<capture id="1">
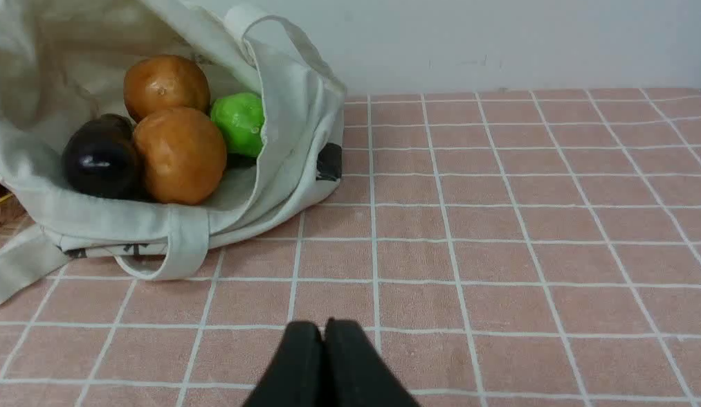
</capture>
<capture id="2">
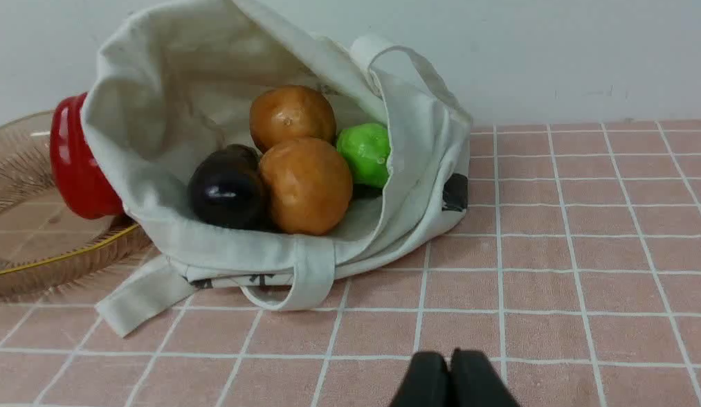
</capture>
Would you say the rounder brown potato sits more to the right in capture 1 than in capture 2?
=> No.
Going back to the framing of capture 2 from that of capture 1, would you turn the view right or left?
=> Left.
